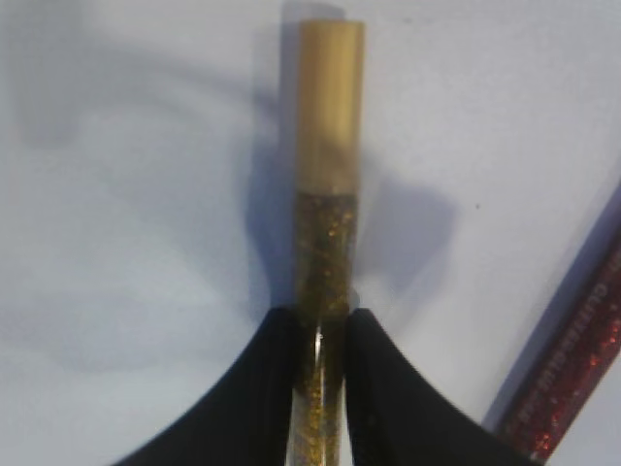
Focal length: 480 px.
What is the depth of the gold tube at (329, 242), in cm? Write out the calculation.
Physical span ≈ 1.3 cm
Edge pixels: (295, 241), (354, 243)
Span in the image = √((354 − 295)² + (243 − 241)²) = 59 px
Depth = focal length × physical span / span in the image = 480 × 1.3 / 59 = 10.6 cm
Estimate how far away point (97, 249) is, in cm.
10.9
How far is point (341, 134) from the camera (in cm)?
9.9
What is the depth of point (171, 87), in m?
0.096
